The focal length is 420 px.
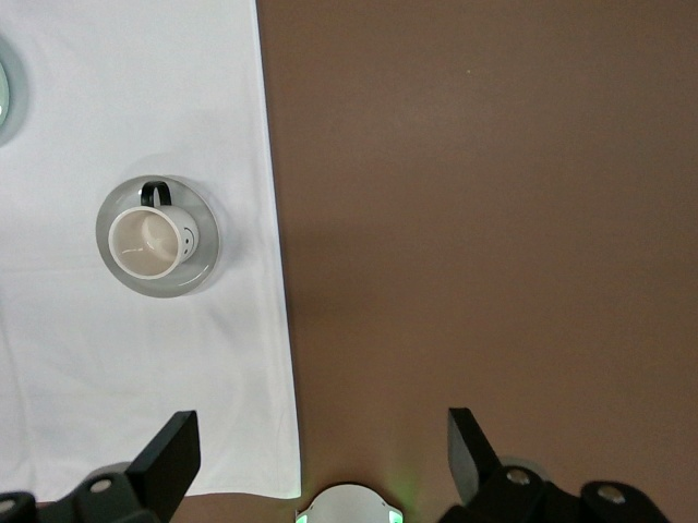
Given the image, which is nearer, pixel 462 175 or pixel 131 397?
pixel 462 175

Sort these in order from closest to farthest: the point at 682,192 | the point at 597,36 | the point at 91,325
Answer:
1. the point at 597,36
2. the point at 682,192
3. the point at 91,325

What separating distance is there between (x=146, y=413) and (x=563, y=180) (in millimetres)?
755

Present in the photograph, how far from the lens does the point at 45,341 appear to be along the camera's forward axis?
67.8 centimetres

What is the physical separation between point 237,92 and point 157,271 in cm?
27.3

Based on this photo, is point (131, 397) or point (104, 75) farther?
point (131, 397)

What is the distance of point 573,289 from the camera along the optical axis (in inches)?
25.20

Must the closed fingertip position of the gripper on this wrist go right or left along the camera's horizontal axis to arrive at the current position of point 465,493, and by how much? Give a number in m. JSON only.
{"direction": "right", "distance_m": 0.045}

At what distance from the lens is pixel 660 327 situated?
0.650 meters

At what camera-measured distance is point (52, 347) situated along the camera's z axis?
0.680 m

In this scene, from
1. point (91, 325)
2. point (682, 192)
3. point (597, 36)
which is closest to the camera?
point (597, 36)

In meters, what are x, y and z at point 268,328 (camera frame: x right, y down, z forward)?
(-0.131, 0.103, 0.665)

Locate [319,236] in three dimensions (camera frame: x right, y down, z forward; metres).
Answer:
(-0.049, -0.039, 0.632)

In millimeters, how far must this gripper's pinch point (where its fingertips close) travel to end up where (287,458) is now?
622

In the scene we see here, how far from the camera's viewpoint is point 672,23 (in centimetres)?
55.8

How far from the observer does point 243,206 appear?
0.624 m

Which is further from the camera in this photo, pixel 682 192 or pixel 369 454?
pixel 369 454

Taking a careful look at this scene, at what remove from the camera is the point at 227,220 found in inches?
24.79

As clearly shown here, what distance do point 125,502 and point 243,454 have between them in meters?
0.688

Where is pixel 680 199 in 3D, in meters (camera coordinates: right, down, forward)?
(0.477, -0.092, 0.608)

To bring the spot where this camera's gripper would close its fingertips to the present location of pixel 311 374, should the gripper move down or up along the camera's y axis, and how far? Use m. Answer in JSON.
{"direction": "down", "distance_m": 0.120}

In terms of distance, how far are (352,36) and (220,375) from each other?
548mm

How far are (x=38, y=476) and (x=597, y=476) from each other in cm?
96.4

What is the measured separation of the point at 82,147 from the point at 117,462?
0.527m

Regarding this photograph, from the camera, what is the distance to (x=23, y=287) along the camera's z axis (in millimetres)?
659

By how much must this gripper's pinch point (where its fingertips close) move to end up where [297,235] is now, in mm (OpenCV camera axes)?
(-71, -101, 468)

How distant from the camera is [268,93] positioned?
0.589 meters
